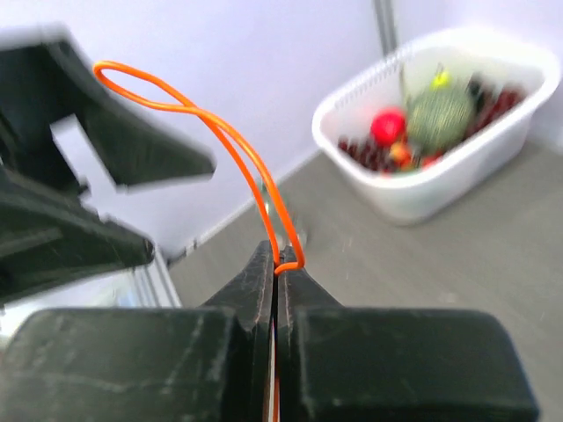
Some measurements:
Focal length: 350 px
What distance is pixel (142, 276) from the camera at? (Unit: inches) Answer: ~30.3 inches
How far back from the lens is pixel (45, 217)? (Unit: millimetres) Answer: ~132 millimetres
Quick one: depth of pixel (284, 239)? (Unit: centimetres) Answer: ~61.3 centimetres
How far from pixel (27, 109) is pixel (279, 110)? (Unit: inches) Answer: ~24.5 inches
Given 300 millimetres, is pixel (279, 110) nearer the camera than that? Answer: no
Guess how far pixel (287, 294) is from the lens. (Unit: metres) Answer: ~0.091 metres
